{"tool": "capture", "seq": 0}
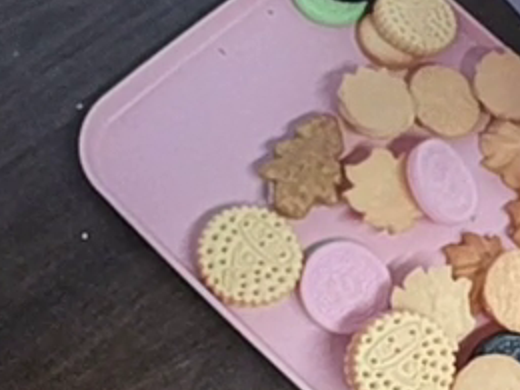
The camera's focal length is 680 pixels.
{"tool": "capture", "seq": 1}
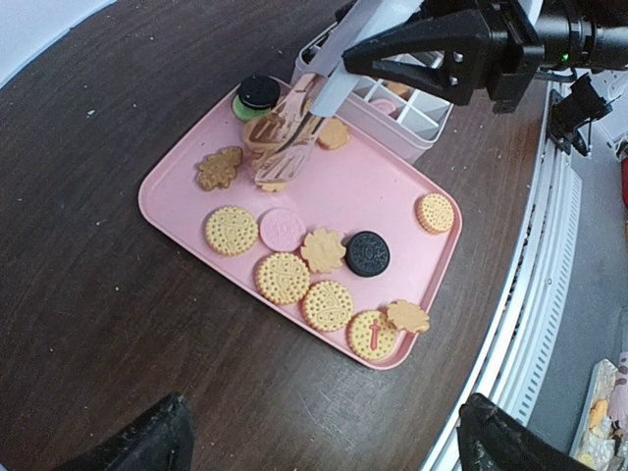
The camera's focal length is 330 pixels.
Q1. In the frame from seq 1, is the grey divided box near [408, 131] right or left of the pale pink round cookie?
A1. right

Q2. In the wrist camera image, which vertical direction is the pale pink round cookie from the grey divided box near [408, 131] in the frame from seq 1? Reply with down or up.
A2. down

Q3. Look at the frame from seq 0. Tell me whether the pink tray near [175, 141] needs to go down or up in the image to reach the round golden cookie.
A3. down

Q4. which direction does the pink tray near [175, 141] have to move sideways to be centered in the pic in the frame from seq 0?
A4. right

